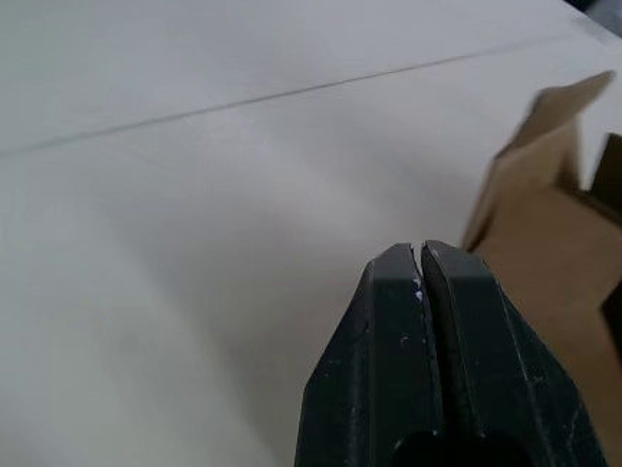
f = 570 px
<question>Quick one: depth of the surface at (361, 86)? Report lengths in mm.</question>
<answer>325 mm, roughly.</answer>
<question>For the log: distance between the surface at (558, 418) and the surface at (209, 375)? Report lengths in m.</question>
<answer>My estimate is 0.131 m.</answer>
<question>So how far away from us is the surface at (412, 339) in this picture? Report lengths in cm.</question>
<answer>Around 6.6 cm.</answer>
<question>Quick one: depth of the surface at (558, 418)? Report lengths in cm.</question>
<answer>It's 5.7 cm away.</answer>
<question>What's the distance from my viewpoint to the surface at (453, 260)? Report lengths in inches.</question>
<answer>3.1 in.</answer>
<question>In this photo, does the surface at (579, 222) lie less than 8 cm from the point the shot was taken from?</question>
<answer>Nope</answer>
